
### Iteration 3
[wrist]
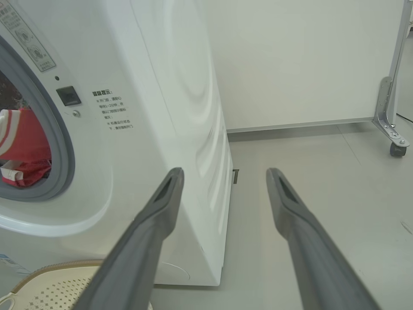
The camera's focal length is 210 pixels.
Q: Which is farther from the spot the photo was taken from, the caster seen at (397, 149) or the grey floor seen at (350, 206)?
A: the caster

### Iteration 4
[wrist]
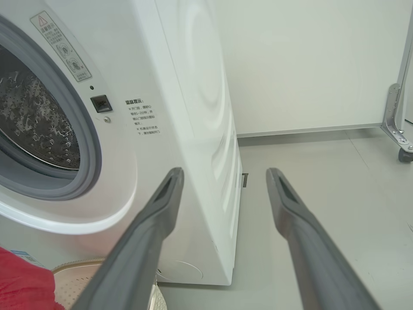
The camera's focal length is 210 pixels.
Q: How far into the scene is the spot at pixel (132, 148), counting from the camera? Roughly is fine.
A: 256 mm
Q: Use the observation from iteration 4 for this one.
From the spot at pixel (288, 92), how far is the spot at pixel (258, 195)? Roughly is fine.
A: 367 mm

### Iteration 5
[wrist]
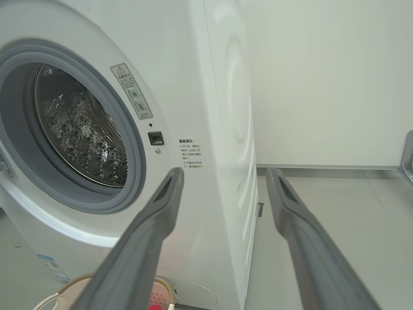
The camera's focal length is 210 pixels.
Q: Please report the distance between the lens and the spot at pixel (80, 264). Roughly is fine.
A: 491 mm
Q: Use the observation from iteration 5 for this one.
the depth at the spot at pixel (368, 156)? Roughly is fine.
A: 729 mm
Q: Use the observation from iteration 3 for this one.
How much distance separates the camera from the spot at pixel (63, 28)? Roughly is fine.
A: 168 mm
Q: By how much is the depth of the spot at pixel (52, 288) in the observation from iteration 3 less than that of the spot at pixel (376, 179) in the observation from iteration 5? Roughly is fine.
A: 350 mm
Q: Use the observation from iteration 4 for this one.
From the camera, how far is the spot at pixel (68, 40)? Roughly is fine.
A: 210 mm
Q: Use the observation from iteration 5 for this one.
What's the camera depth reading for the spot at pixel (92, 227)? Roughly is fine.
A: 433 mm
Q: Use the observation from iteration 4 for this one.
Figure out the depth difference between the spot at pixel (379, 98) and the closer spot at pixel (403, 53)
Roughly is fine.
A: 87 mm
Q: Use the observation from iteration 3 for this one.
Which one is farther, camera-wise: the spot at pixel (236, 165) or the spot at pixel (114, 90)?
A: the spot at pixel (236, 165)
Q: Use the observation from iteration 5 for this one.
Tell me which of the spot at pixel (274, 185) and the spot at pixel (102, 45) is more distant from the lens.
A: the spot at pixel (102, 45)
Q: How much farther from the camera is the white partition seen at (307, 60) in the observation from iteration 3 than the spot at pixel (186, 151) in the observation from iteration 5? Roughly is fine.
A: 367 mm
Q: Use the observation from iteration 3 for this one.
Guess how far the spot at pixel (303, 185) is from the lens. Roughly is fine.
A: 605 mm
